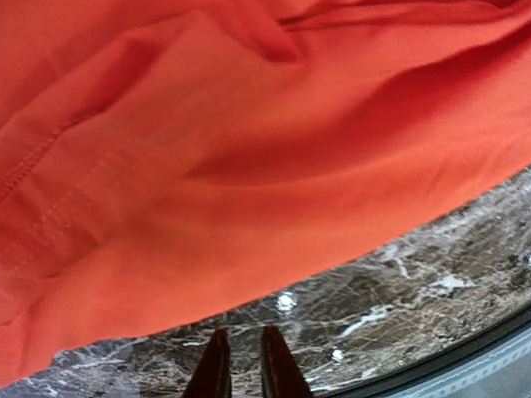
distance from fingertips to the red fabric seen at column 252, row 120: 6 cm.
